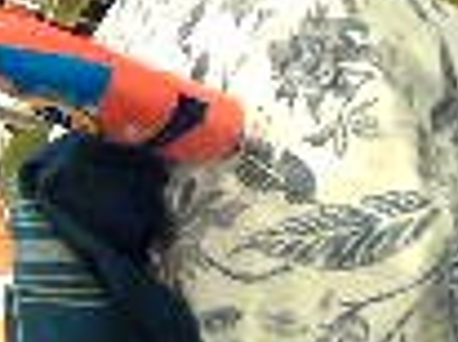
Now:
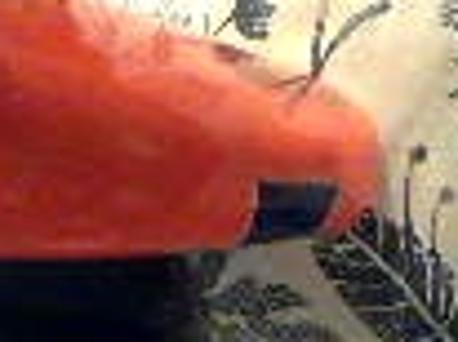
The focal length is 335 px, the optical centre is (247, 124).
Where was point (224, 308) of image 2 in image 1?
[189, 219]
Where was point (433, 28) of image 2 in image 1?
[262, 59]
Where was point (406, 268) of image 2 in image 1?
[259, 154]
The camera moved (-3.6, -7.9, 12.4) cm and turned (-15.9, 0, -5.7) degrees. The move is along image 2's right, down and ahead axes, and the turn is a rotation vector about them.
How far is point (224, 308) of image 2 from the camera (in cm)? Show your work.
In image 1: (189, 219)
Lens distortion: too large to triangulate
Depth by eye ≈ 13.0 cm
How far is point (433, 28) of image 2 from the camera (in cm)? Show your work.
In image 1: (262, 59)
Lens distortion: too large to triangulate
Depth by eye ≈ 8.9 cm
